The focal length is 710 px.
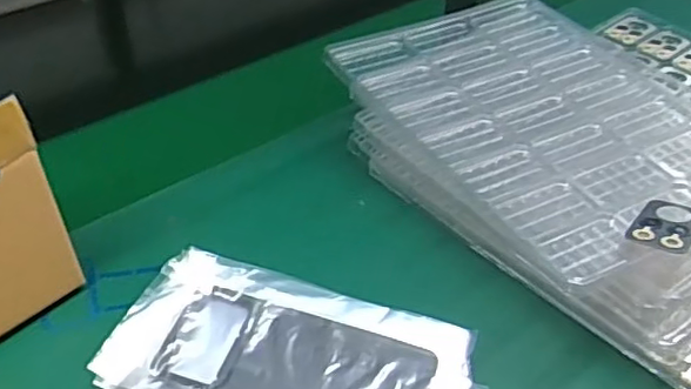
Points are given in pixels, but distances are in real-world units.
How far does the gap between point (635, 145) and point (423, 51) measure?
19.5cm

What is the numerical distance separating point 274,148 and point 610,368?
33.0 cm

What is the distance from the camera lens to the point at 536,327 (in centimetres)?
48.0

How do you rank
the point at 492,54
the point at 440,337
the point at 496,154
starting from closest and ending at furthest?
1. the point at 440,337
2. the point at 496,154
3. the point at 492,54

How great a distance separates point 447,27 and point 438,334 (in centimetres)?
32.4

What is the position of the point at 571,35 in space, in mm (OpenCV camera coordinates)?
(207, -144, 650)

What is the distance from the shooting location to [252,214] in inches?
22.47

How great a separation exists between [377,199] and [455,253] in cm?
8.6

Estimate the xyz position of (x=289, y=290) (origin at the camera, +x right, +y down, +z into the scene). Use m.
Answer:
(-0.035, 0.062, 0.453)

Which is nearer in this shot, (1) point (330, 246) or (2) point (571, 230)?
(2) point (571, 230)

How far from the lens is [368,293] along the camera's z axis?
20.29 inches

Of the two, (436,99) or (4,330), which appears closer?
(4,330)

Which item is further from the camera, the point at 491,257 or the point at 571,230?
the point at 491,257

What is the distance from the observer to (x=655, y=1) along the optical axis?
2.788 ft

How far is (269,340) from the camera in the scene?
1.398 ft

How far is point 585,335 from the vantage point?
47.8 cm

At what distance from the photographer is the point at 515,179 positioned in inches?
19.86

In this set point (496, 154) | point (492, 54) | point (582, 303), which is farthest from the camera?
point (492, 54)

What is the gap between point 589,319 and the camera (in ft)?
1.556

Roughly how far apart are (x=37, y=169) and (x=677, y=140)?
453 mm

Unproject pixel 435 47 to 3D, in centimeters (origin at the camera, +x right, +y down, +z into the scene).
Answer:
(7.9, -12.8, 62.7)

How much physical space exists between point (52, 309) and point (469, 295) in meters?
0.288

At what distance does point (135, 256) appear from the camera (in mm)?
533
